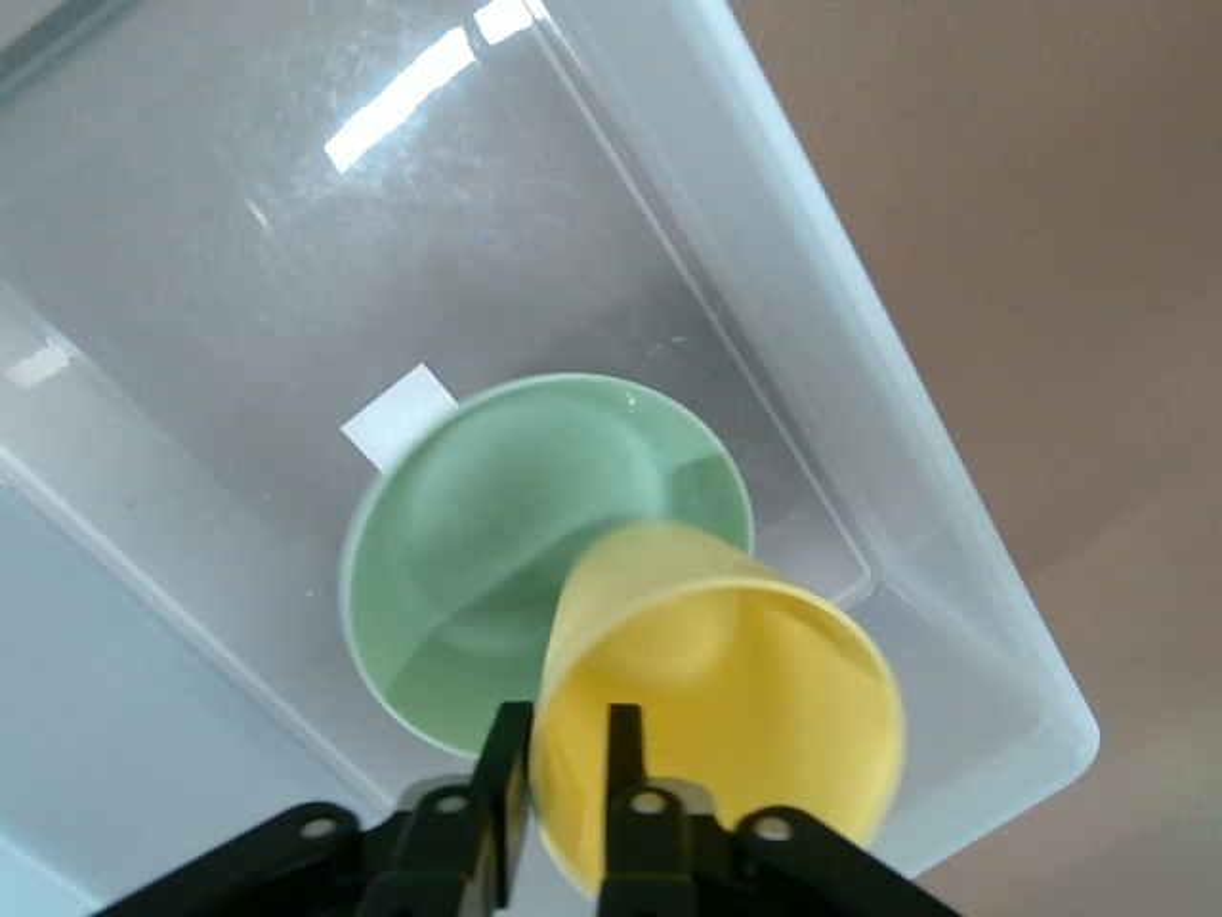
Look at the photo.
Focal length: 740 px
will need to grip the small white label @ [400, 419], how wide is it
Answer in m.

roughly 0.018 metres

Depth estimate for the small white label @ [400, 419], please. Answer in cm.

Somewhere near 24.0 centimetres.

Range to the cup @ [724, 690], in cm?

The cup @ [724, 690] sits about 22.2 centimetres away.

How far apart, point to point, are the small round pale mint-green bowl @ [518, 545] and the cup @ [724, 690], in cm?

About 8.4 centimetres apart.

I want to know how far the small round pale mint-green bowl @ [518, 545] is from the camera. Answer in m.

Approximately 0.254 metres.

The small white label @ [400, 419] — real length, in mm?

My estimate is 35 millimetres.

